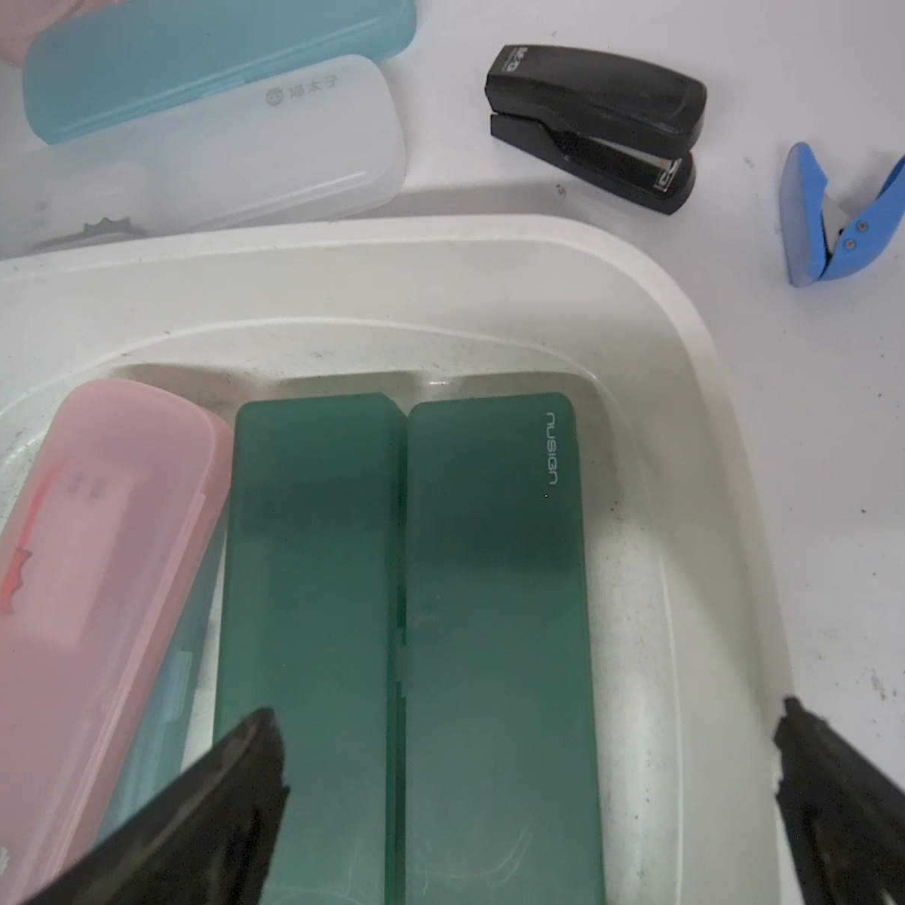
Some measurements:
[request] Suppose a sheet of paper hides the photo's left half. Would most of the black stapler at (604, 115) be hidden?
[reply] No
[request] If a push sent the black stapler sliding away from the blue clip, which direction would it head from the camera's viewpoint, left or right?
[reply] Left
